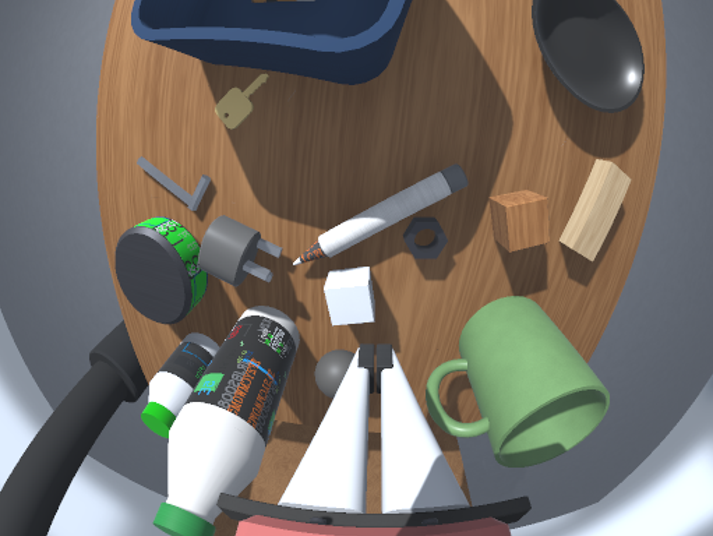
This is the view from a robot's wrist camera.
How far from the camera would you say the spot at pixel column 193, row 59 is? I'd estimate 16.0 centimetres.
The bottle seen at column 226, row 423: more than 23 centimetres from the lens or not? no
At what distance from the camera does the marker seen at column 387, row 214 appear? Roughly 18.4 centimetres from the viewpoint.
does the cube seen at column 519, row 219 sit further than 10 centimetres away from the lens yes
Who is nearer to the camera, the mug seen at column 521, row 383 or the block seen at column 349, row 296? The mug, by the look of it.
